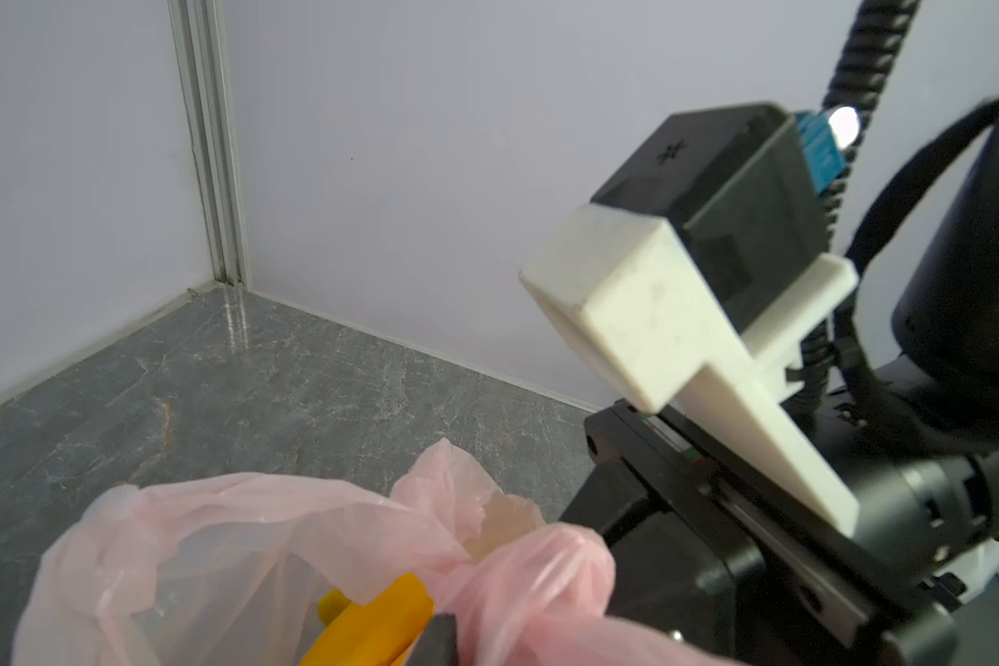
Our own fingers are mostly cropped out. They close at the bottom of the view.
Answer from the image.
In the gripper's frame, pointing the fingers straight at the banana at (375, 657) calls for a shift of 5.2 cm left and 9.5 cm down.
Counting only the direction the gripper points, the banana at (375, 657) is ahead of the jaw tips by 5.9 cm.
